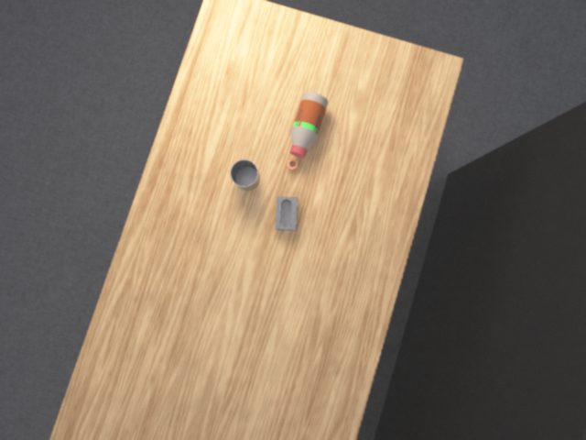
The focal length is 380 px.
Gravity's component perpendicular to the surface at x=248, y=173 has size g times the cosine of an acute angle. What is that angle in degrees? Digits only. 1
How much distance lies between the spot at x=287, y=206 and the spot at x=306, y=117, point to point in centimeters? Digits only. 17
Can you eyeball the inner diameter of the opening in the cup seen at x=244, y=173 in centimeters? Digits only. 5
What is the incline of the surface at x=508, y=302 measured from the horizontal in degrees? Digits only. 90
